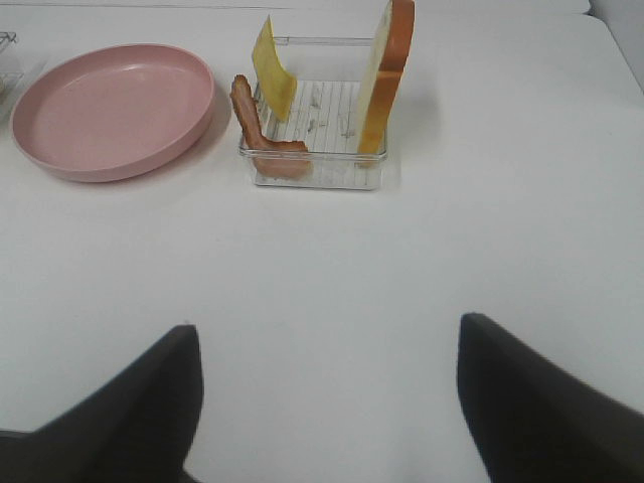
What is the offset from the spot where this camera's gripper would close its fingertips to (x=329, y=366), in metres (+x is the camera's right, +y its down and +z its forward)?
(0.005, 0.073, 0.244)

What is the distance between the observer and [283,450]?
33.0 cm

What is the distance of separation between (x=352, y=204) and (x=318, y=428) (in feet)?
0.659

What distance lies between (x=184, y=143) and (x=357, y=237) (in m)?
0.196

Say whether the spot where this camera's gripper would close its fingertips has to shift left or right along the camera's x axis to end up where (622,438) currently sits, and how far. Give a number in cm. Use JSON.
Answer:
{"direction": "right", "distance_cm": 4.0}

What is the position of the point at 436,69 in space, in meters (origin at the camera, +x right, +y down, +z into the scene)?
(0.133, -0.179, 0.591)

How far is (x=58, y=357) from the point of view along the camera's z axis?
0.376 m

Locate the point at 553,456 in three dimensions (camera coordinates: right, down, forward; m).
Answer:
(0.035, 0.036, 0.078)

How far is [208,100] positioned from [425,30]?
0.303 metres

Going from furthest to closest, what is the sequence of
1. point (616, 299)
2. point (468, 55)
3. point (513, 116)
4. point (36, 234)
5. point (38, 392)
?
point (468, 55), point (513, 116), point (36, 234), point (616, 299), point (38, 392)

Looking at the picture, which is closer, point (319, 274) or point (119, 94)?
point (319, 274)

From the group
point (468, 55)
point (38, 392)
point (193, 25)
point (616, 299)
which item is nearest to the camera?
point (38, 392)

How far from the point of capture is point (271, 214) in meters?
0.458

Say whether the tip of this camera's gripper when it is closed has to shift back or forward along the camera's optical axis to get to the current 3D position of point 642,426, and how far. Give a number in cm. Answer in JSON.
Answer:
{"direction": "back", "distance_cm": 4.7}

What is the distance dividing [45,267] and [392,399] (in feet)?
0.999

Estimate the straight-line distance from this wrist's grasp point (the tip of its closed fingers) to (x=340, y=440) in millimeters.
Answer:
240

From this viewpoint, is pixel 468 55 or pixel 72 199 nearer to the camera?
pixel 72 199

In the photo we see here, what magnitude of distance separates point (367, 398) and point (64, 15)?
645 mm

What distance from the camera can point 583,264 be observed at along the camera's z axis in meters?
0.415

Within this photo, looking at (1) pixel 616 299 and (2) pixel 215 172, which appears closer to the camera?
(1) pixel 616 299

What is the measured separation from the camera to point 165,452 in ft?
0.312

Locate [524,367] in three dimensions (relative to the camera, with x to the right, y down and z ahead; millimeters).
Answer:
(36, 26, 91)

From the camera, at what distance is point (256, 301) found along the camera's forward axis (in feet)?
1.315

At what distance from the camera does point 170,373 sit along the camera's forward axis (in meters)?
0.097

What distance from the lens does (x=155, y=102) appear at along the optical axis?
21.87 inches

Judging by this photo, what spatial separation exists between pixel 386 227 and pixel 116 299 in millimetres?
233

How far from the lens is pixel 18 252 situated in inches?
17.27
